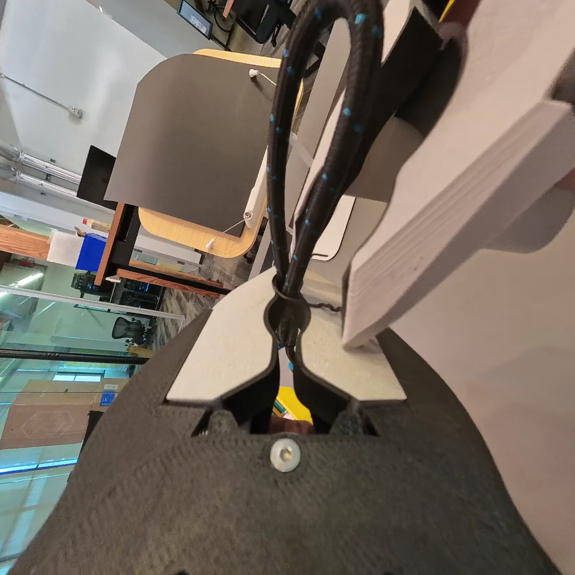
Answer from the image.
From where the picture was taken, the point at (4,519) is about 372.2 cm away.
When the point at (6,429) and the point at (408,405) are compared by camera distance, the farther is the point at (6,429).
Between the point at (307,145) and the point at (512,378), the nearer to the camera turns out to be the point at (512,378).
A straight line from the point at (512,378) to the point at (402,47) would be 27.9 cm long.
